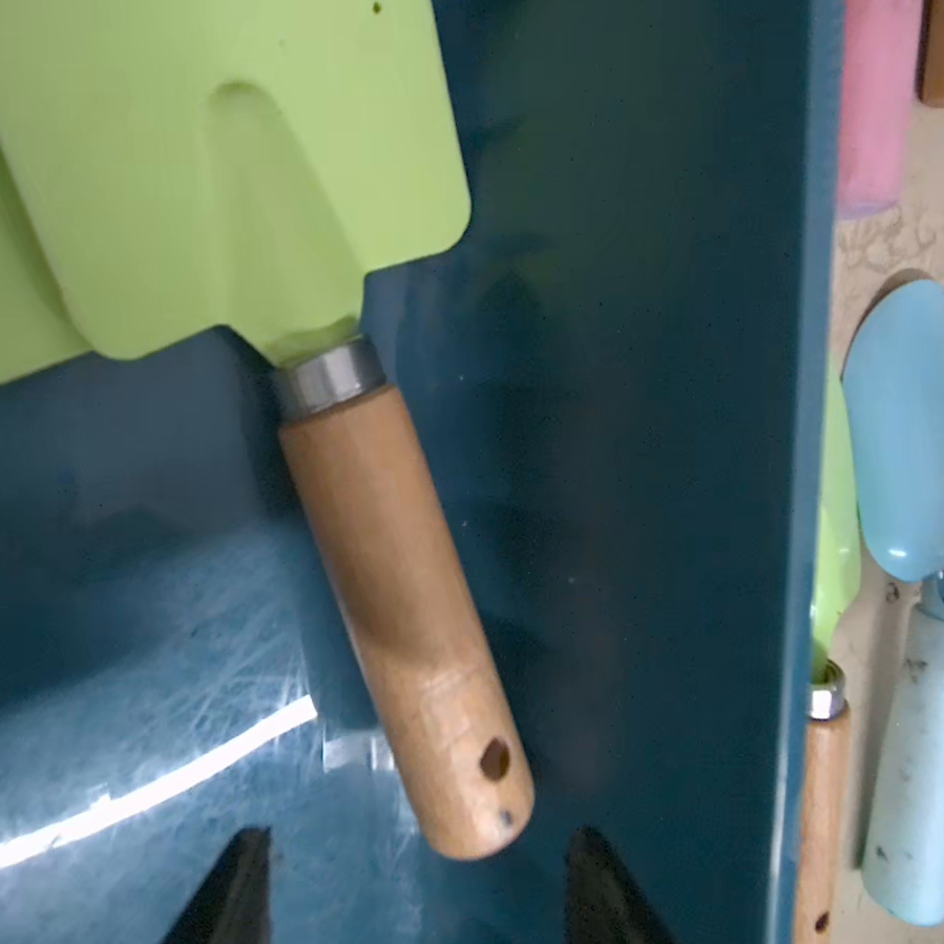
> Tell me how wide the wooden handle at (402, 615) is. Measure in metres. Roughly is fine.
0.02 meters
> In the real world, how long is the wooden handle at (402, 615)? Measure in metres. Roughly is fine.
0.09 meters
